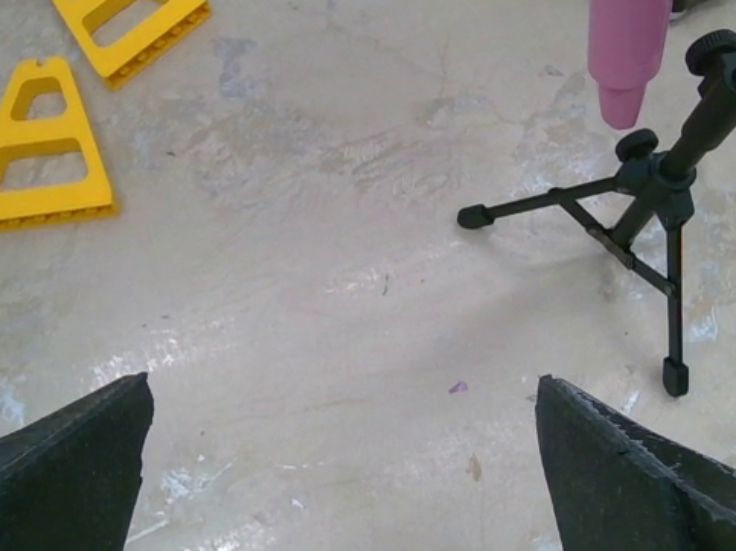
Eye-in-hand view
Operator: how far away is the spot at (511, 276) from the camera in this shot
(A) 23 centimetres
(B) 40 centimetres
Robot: B
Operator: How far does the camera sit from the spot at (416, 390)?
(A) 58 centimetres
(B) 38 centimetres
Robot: B
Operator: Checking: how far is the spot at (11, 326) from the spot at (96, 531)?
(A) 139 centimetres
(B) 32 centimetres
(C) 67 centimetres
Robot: B
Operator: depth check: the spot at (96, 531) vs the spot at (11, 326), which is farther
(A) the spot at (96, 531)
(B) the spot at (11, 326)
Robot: B
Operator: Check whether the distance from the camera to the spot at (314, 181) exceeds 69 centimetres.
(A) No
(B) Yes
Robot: A
